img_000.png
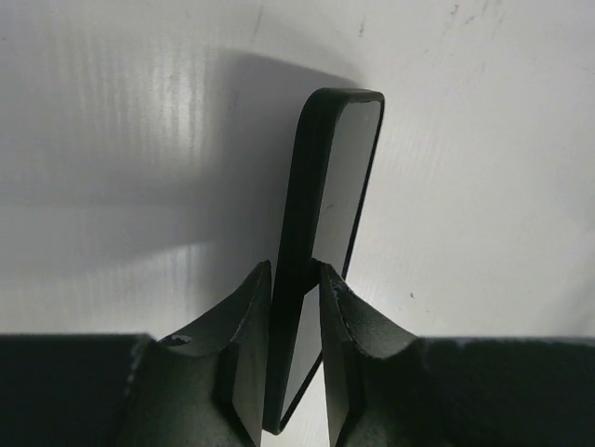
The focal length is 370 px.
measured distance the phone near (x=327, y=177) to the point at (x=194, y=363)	93 millimetres.
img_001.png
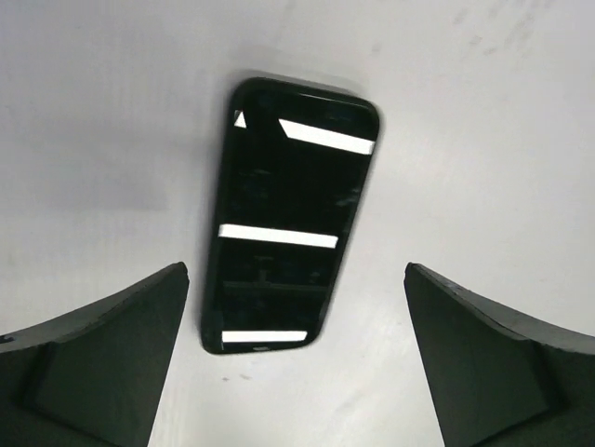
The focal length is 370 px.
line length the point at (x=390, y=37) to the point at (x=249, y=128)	80 millimetres.
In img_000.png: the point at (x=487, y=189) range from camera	261 millimetres.
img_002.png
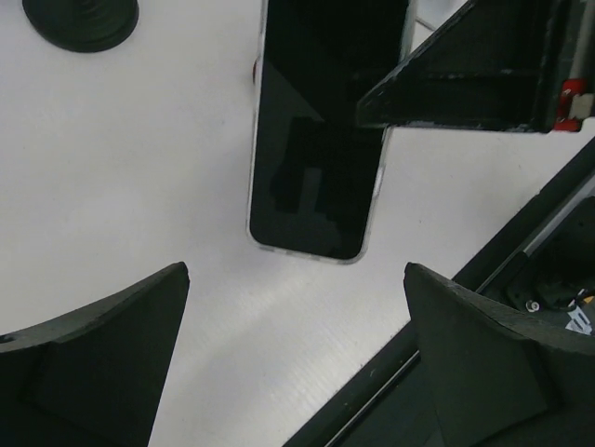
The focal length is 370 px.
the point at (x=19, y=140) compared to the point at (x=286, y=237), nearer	The point at (x=286, y=237).
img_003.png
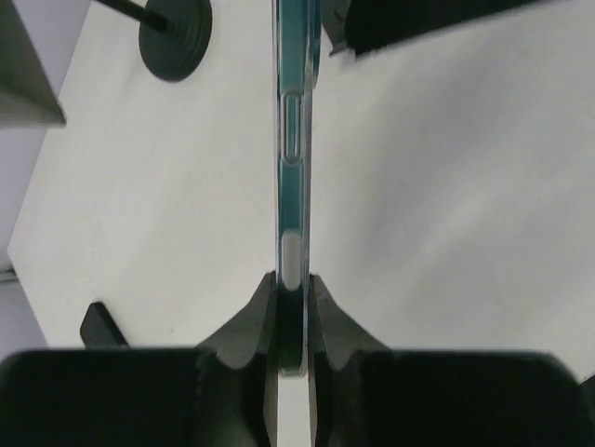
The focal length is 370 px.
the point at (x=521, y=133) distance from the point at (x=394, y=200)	96 millimetres.
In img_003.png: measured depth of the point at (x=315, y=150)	326 millimetres.
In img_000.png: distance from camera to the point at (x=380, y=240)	220 millimetres.
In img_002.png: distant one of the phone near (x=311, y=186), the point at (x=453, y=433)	The phone near (x=311, y=186).
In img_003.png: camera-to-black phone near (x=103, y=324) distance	514 millimetres.
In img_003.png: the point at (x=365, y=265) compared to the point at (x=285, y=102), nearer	The point at (x=285, y=102).
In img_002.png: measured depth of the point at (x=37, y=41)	379 millimetres.
